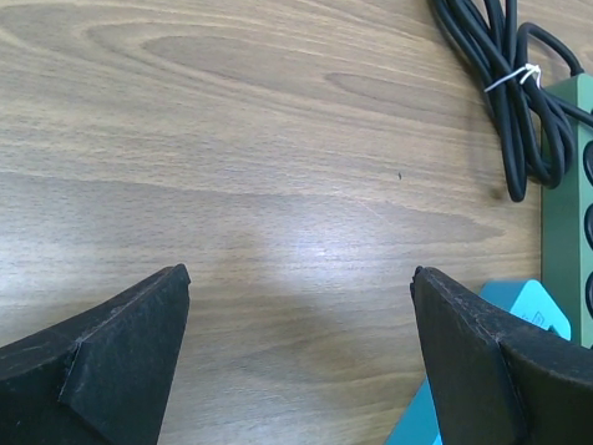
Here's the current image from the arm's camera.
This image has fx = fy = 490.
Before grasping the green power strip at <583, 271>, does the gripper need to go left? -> Nope
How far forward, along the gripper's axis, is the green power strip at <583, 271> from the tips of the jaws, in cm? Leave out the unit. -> 8.5
